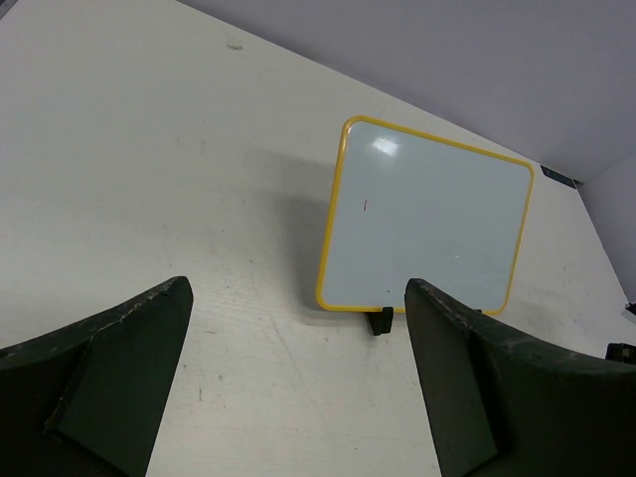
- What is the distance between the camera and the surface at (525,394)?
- 66 millimetres
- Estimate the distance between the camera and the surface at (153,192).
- 433 millimetres
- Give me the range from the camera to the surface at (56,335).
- 90 millimetres
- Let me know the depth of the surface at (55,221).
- 374 millimetres
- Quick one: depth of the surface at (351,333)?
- 453 millimetres
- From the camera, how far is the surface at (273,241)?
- 469 millimetres
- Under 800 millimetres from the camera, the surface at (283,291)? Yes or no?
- yes
